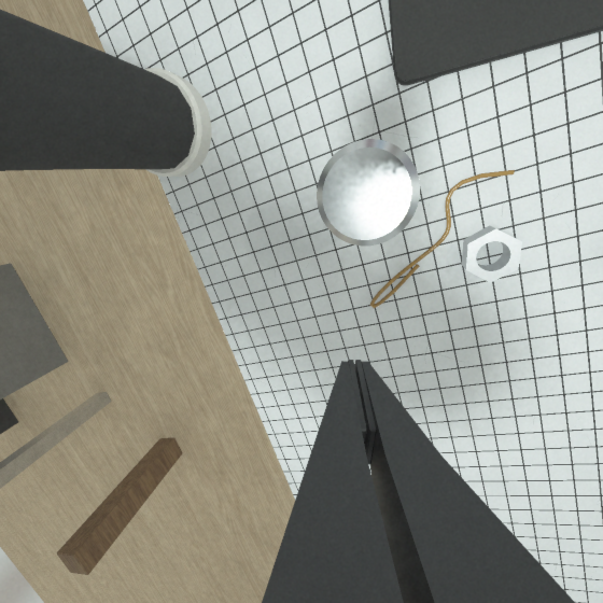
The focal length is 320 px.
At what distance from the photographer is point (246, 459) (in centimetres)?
181.2

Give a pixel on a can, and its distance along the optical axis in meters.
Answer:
(368,192), 0.161 meters

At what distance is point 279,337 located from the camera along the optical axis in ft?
1.201

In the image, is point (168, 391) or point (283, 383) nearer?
point (283, 383)

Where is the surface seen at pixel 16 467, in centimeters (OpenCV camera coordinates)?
(-131.4, 76.7, 146.6)

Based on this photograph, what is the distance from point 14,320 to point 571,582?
2.314m

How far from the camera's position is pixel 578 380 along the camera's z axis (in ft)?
0.966

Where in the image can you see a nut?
(501, 264)

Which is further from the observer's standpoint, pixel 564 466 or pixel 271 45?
pixel 564 466

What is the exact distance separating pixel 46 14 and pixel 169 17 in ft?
5.080

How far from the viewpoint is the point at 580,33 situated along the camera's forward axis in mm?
210

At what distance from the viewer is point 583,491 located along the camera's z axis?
13.07 inches

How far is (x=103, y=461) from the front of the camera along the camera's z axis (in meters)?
2.208

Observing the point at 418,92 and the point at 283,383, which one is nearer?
the point at 418,92

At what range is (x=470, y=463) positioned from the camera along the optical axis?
1.171ft

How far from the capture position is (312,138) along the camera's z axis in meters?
0.283

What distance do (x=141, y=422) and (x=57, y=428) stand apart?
1.383ft

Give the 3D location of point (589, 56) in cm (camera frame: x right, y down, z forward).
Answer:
(19.8, -16.8, 21.8)

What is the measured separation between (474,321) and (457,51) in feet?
0.716
